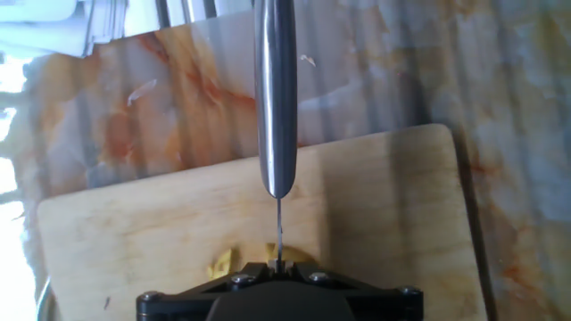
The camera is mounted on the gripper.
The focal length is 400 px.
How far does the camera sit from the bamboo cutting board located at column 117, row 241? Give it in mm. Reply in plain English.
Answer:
The bamboo cutting board located at column 117, row 241 lies at roughly 322mm from the camera.
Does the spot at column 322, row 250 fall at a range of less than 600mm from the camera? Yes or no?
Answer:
Yes
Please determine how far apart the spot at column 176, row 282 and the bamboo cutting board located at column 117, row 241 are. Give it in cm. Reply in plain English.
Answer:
A string stretched from the spot at column 176, row 282 to the bamboo cutting board located at column 117, row 241 would measure 5.7cm.
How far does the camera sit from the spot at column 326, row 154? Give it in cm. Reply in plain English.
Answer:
The spot at column 326, row 154 has a depth from the camera of 32.4cm.
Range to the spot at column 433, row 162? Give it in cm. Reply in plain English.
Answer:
From the viewpoint of this photo, the spot at column 433, row 162 is 32.4cm away.
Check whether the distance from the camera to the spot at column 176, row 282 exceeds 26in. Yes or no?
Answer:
No
